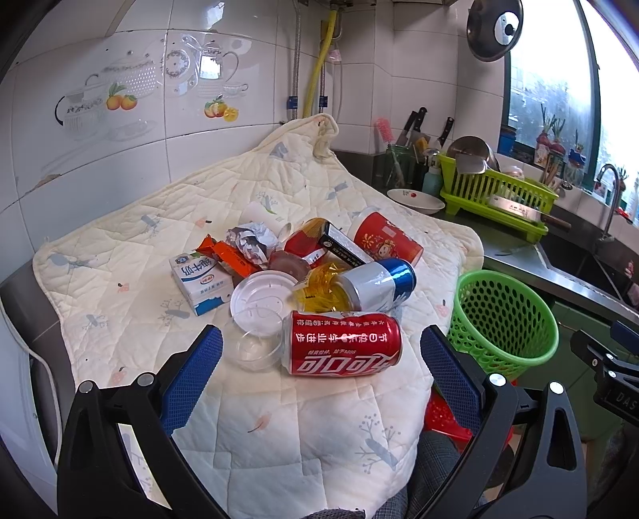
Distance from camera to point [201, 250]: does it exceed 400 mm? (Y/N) N.
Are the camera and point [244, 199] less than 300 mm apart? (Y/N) N.
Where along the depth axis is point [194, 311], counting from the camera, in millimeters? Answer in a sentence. From the viewpoint of this photo, point [194, 311] is 286 mm away.
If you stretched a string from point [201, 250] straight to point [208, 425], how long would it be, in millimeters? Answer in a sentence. Point [208, 425] lies at a distance from point [201, 250] of about 210 mm.
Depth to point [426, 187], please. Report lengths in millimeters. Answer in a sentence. The camera depth at point [426, 187] is 782 mm.
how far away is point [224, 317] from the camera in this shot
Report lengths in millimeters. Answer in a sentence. The distance from the camera to point [224, 317] is 296 mm.
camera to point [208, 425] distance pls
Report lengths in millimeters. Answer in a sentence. Seen from the camera, point [208, 425] lies at a depth of 172 mm.
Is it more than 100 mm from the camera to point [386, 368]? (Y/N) Y.
